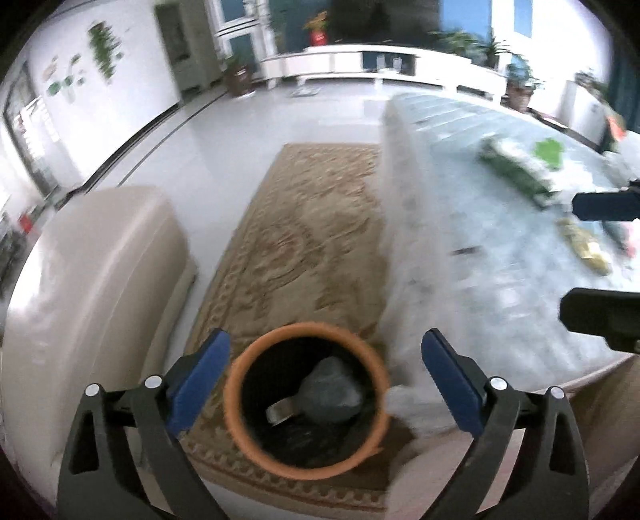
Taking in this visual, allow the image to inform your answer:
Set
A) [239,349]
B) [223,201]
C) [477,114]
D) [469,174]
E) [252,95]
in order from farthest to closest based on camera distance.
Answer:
[252,95]
[223,201]
[239,349]
[477,114]
[469,174]

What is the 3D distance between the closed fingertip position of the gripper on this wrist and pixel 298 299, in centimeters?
58.5

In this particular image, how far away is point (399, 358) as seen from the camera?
1.126ft

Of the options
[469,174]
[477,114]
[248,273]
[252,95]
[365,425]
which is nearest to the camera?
[469,174]

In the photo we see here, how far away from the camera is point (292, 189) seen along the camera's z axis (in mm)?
1014

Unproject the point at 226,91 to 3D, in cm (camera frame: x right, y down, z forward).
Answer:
(-137.6, -251.1, 269.4)

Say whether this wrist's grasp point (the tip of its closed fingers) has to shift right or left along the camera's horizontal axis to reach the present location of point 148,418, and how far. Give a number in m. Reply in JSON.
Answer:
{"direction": "left", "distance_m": 0.051}

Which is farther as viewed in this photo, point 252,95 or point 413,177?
point 252,95

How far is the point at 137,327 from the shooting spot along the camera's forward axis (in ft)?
1.535

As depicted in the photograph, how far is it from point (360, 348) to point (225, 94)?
11.752 ft

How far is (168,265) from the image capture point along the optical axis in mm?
588

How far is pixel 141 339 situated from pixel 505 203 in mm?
778

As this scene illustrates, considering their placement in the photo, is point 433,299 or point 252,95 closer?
point 433,299

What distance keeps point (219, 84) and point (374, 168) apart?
13.884ft

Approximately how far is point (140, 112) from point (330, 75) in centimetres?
251.9

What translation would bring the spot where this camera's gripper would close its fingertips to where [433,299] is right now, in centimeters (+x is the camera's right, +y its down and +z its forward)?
(11.6, 0.0, 10.8)

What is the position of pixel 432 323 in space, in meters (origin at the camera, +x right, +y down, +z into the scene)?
(0.114, 0.059, 0.234)

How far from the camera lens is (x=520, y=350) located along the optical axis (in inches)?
5.49

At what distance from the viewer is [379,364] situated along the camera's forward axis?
0.343 m

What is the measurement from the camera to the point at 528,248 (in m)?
0.192

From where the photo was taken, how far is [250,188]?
1.072m

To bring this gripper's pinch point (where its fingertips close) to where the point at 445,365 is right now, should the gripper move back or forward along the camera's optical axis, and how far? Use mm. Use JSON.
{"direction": "back", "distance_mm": 46}

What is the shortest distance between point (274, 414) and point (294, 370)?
0.330ft

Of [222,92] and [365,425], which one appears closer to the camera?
[365,425]

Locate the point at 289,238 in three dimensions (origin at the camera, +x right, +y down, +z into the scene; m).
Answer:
(-0.116, -0.098, 0.850)

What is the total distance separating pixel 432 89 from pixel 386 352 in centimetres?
272.1

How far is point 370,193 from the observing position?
94.9cm
